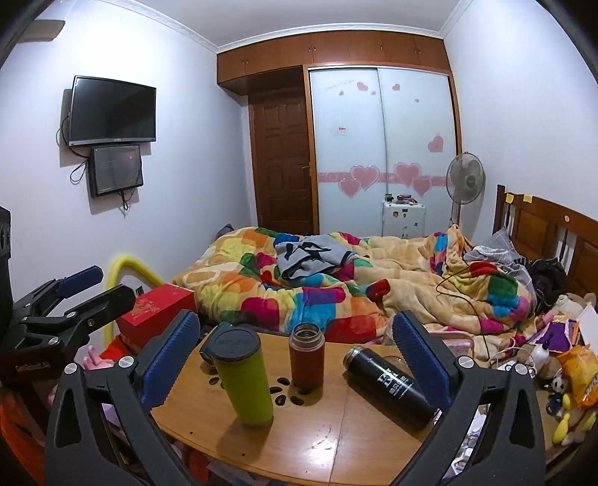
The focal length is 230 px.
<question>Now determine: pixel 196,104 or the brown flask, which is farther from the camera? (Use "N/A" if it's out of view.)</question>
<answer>Pixel 196,104</answer>
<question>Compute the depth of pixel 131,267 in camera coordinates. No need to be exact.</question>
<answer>128cm</answer>
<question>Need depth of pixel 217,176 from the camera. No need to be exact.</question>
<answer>236cm</answer>
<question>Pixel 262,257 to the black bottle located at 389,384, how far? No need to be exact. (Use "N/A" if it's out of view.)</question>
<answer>99cm</answer>
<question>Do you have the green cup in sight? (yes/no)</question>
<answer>Yes</answer>
